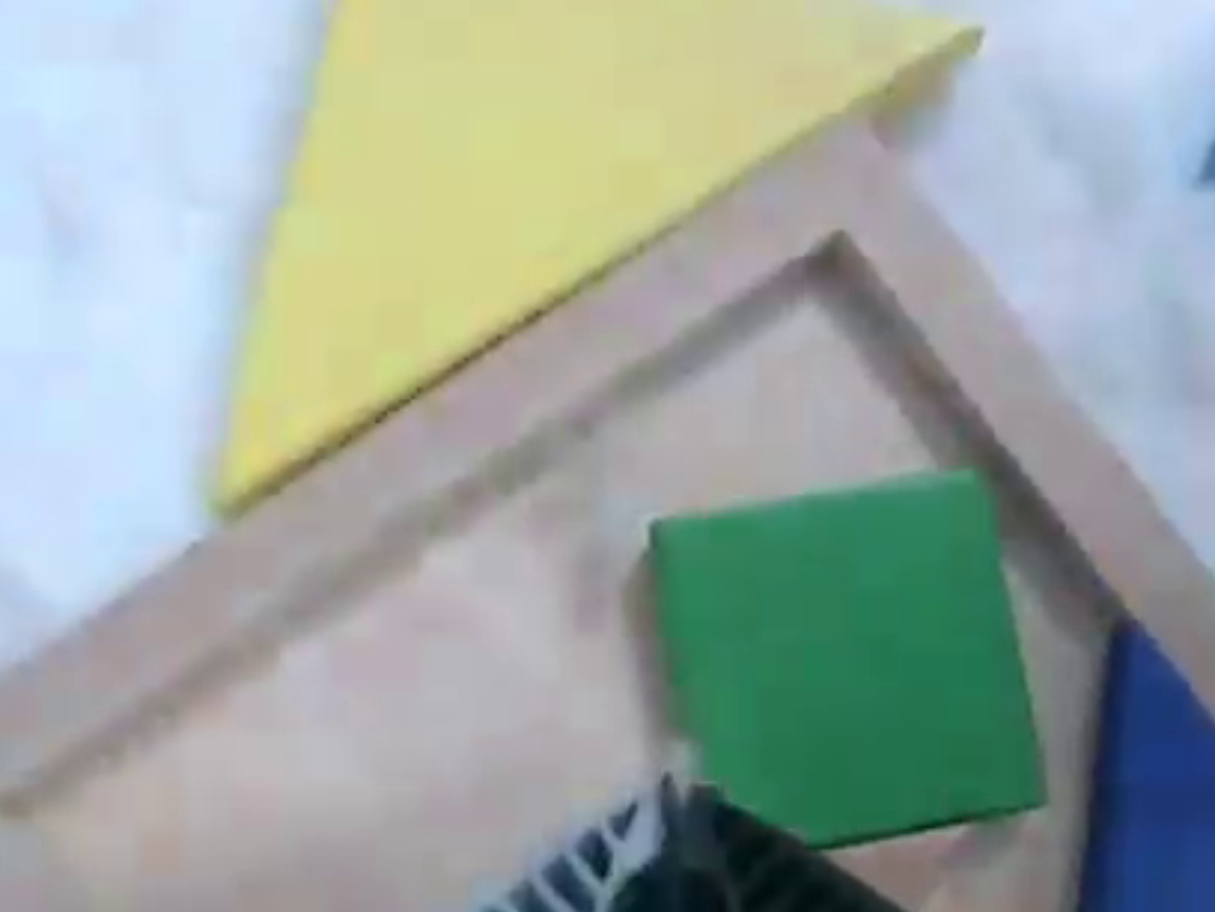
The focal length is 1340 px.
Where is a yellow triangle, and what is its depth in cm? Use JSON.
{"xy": [540, 90], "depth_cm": 14.2}
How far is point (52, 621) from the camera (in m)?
0.139
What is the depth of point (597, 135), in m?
0.142
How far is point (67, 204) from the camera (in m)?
0.145
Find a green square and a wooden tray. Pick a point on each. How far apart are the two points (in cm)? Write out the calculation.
Green square: at (838, 627), depth ≈ 13.6 cm
Wooden tray: at (165, 841), depth ≈ 13.4 cm
Gap across the image ≈ 7.0 cm
Depth gap = 13.6 - 13.4 = 0.2 cm
Distance = √(gap across the image² + depth gap²) = √(7.0² + 0.2²) = 7.0 cm
